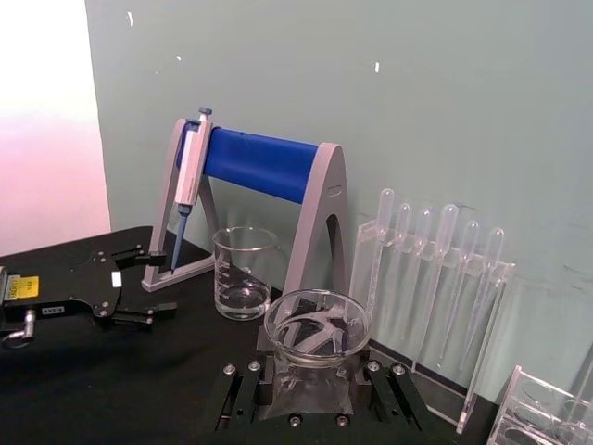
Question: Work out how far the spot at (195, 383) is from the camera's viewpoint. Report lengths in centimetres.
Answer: Around 41.4 centimetres.

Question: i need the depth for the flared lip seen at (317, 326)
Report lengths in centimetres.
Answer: It's 16.6 centimetres away.

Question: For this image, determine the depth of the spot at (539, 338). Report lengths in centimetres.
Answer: Estimated at 37.7 centimetres.

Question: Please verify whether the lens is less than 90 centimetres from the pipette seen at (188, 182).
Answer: yes

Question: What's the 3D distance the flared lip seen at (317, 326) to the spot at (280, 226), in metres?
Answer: About 0.439 metres.

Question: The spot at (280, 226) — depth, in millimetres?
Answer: That's 601 millimetres.

